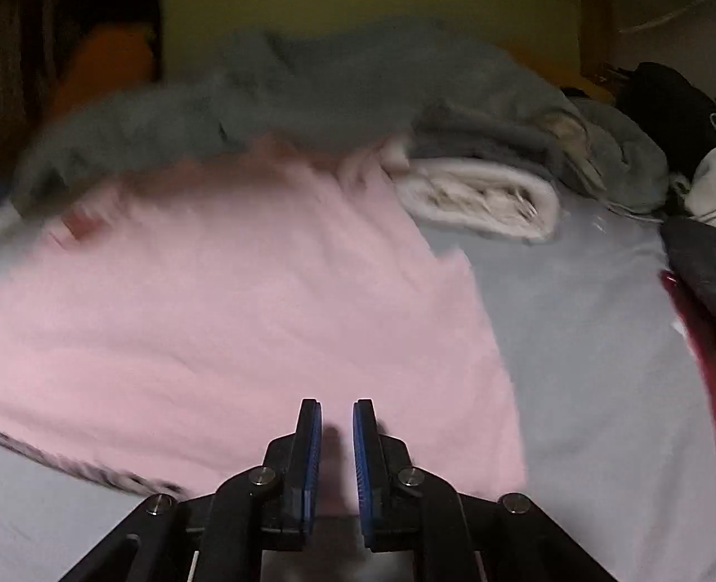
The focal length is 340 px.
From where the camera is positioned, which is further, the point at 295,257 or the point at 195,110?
the point at 195,110

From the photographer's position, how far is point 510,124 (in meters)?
0.270

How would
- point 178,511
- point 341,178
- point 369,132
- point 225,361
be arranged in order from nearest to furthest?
point 178,511 → point 225,361 → point 341,178 → point 369,132

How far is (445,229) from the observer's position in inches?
11.42

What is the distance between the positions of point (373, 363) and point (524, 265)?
0.154 meters

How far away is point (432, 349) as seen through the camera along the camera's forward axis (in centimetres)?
16.2

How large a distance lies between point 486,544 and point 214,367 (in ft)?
0.488

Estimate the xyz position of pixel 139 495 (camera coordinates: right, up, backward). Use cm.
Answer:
(-9.2, -8.5, -10.4)

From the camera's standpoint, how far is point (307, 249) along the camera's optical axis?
0.824 ft

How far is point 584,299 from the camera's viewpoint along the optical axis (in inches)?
7.88

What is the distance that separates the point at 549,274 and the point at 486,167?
0.380 feet

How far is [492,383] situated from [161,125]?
792 millimetres

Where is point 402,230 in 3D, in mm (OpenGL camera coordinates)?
(33, 45, -254)

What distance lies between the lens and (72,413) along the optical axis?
0.132 m

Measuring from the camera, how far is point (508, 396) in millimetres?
133

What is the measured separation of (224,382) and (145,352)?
6.2 centimetres

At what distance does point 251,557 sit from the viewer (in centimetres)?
4.7

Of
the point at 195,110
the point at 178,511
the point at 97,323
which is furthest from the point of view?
the point at 195,110

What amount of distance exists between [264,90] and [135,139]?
327 millimetres

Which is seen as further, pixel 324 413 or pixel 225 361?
pixel 225 361

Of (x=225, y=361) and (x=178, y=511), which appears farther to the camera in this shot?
(x=225, y=361)

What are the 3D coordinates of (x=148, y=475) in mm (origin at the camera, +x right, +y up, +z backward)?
(-88, -76, -109)

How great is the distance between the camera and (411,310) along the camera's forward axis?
0.610 ft
